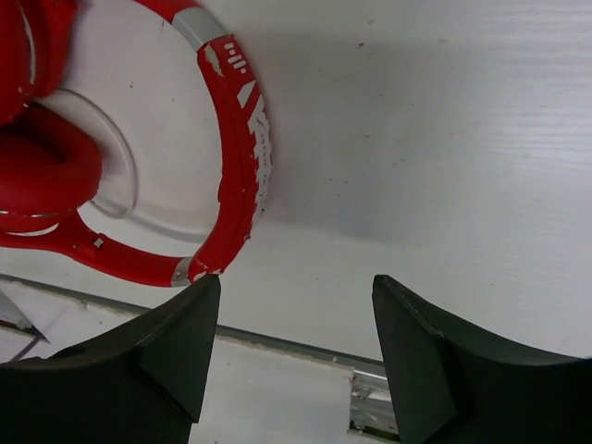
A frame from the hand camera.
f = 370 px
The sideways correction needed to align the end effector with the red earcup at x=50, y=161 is 13.3 centimeters left.
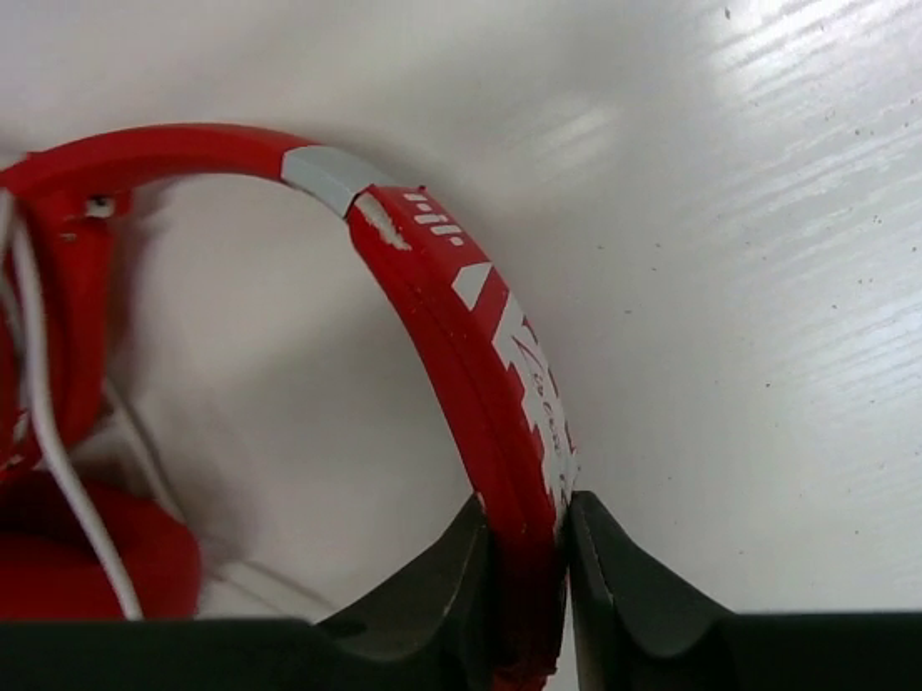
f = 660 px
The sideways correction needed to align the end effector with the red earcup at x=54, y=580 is 11.7 centimeters left.
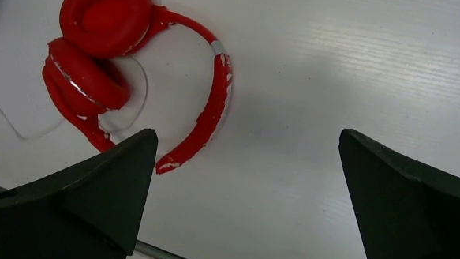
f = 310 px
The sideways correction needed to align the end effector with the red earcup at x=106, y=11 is 14.0 centimeters left.
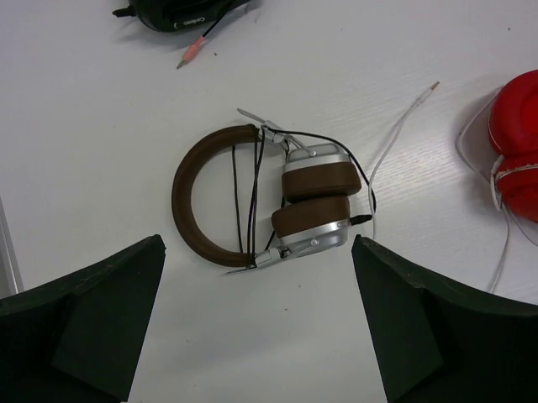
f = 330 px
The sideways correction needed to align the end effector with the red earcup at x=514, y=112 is 22.7 centimeters right.
